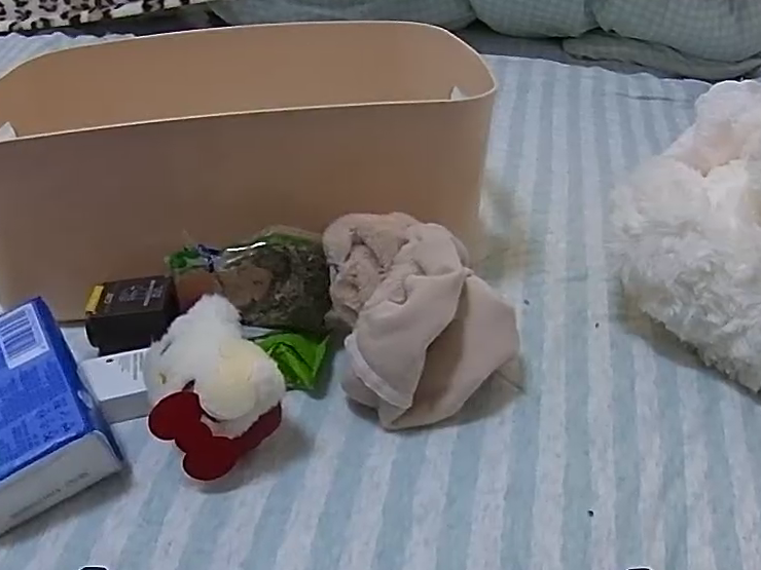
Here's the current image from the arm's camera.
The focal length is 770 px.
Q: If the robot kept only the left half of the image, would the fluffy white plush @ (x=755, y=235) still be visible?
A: no
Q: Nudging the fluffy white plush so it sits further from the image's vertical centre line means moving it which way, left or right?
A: right
